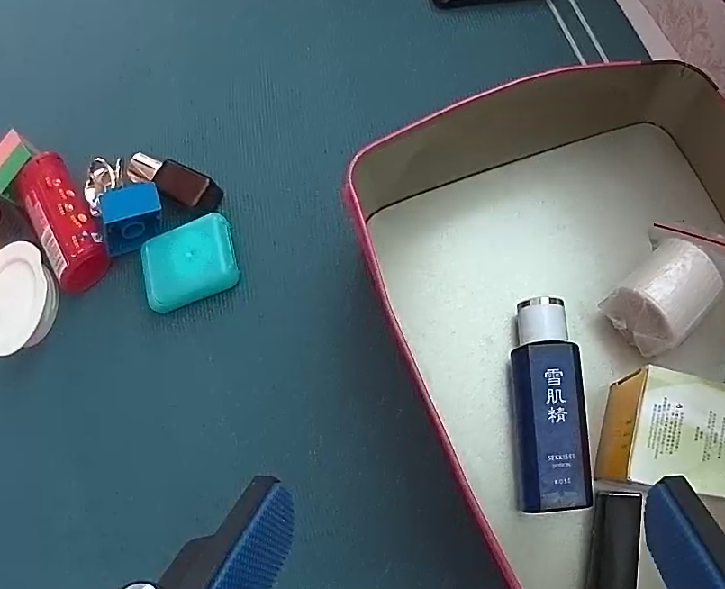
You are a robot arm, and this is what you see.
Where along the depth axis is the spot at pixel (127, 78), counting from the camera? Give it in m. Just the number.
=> 0.306
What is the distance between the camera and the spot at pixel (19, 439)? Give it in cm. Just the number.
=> 25.7
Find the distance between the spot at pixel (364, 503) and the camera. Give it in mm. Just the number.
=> 212
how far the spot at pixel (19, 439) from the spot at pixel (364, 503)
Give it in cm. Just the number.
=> 20.1
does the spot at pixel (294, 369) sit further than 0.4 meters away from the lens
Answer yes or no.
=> No.
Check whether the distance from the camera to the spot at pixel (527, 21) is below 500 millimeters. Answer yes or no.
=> Yes.
